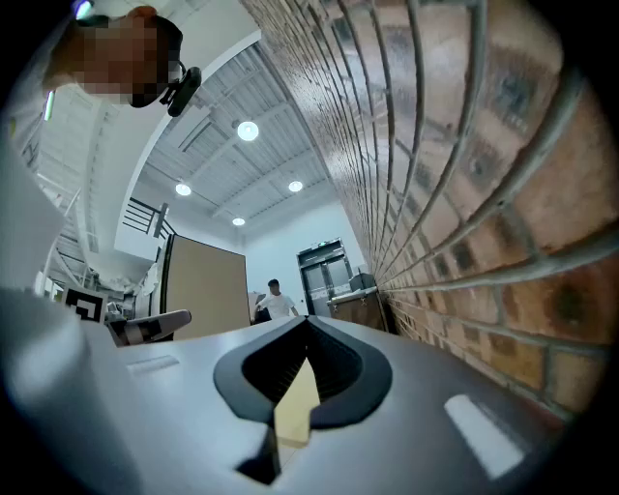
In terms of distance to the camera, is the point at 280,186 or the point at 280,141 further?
the point at 280,186

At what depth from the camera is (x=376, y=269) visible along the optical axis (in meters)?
1.34

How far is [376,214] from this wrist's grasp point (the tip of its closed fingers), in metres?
0.57

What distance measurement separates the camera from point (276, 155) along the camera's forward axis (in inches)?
175.33

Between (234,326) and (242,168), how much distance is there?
497.6 centimetres

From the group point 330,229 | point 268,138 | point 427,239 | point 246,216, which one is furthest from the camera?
point 246,216

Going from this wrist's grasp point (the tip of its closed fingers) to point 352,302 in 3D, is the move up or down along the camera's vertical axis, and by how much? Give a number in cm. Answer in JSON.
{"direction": "down", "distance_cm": 36.9}

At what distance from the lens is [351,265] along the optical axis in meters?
4.77

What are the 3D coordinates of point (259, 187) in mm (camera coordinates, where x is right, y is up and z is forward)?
(-1893, 2268, 5342)

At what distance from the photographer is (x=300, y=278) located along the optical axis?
5.26 meters

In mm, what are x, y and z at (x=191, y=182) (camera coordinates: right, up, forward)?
(-3929, 2107, 3901)

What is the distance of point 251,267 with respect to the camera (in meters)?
6.10

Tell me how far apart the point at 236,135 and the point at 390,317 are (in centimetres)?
506.1

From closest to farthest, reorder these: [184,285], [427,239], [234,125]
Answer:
1. [427,239]
2. [184,285]
3. [234,125]

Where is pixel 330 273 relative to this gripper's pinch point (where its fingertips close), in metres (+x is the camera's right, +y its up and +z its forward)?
(0.792, -0.946, 4.943)

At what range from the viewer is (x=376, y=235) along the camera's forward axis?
2.426 feet

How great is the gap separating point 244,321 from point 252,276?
4882mm

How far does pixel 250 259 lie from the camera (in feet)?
20.45

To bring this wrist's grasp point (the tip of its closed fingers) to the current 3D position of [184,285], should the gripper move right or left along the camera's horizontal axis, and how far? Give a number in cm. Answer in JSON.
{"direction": "left", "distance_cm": 105.4}

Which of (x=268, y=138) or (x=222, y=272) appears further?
(x=268, y=138)

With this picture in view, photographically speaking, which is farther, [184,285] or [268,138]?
[268,138]

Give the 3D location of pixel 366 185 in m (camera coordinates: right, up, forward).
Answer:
(0.235, 0.242, 0.543)

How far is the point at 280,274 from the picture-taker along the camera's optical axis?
18.257 ft

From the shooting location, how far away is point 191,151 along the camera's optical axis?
3.13 meters

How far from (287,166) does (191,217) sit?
398.9 centimetres

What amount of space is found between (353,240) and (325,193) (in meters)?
2.43

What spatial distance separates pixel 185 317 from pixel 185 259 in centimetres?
128.0
